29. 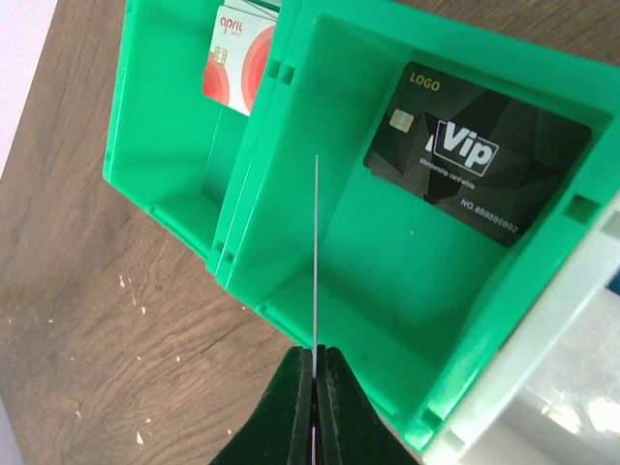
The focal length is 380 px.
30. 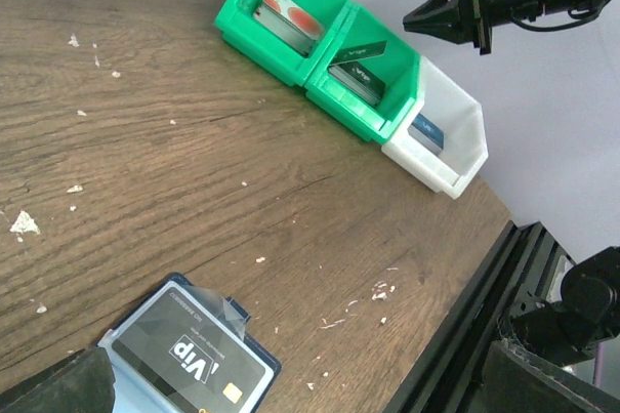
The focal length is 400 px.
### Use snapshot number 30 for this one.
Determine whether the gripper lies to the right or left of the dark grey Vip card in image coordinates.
Right

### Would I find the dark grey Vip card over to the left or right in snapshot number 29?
Right

